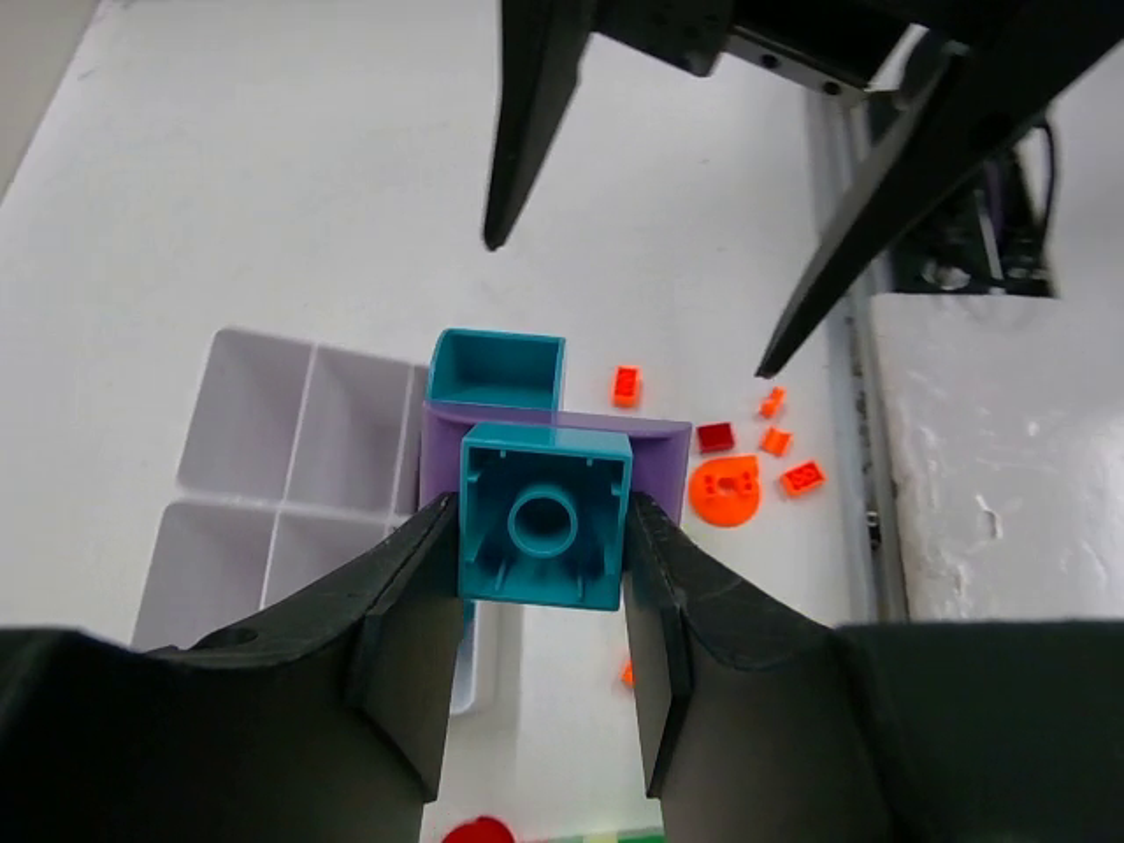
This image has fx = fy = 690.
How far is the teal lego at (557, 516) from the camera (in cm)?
13.0
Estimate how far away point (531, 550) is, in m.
0.128
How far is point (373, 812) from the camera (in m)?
0.081
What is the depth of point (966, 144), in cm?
15.2
